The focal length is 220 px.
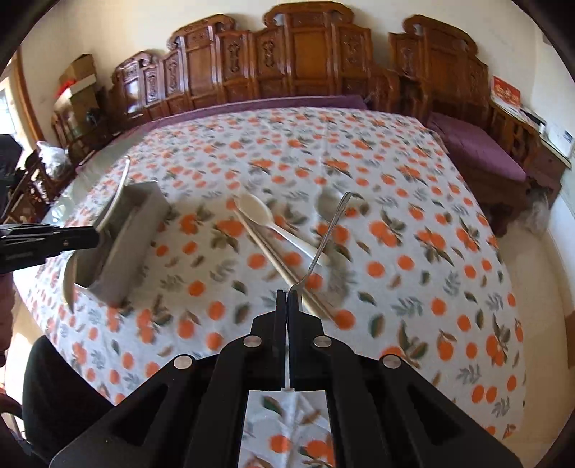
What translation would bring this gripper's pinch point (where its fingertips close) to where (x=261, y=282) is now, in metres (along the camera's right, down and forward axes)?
(-0.029, 0.007, 0.113)

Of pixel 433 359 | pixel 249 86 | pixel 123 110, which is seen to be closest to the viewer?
pixel 433 359

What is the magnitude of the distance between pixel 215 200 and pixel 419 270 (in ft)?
1.026

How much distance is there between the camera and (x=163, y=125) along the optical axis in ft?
3.610

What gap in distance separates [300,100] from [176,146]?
777 mm

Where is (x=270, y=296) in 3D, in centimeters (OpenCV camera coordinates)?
(-1.7, 5.7, 23.0)

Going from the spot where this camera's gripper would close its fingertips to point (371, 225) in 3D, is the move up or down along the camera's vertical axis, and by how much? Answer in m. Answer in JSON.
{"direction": "up", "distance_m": 0.060}

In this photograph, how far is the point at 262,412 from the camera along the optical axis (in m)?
0.155

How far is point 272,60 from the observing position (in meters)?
0.963

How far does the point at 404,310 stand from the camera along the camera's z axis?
201 millimetres

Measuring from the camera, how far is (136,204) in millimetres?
360

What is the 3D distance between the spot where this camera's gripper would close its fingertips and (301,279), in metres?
0.110

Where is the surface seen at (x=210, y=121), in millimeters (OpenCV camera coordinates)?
(-253, -403, 626)

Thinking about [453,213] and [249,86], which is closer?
[453,213]

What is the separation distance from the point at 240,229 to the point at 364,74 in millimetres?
1216

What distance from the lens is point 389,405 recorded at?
49 millimetres

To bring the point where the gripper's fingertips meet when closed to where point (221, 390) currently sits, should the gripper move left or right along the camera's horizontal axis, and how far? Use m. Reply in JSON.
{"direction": "left", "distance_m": 0.021}

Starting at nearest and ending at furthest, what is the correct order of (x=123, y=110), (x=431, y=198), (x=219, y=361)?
1. (x=219, y=361)
2. (x=431, y=198)
3. (x=123, y=110)

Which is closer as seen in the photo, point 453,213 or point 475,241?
point 475,241

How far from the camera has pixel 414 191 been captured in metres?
0.315

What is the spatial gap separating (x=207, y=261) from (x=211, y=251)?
17 millimetres

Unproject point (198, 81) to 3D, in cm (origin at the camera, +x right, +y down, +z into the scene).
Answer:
(-58.4, -106.8, 109.4)

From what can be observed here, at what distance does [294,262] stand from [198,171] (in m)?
0.296

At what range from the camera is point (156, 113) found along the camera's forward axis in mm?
1264

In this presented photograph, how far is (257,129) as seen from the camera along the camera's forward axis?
0.512 m

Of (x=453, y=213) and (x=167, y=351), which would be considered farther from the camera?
(x=453, y=213)

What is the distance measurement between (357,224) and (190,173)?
341 millimetres
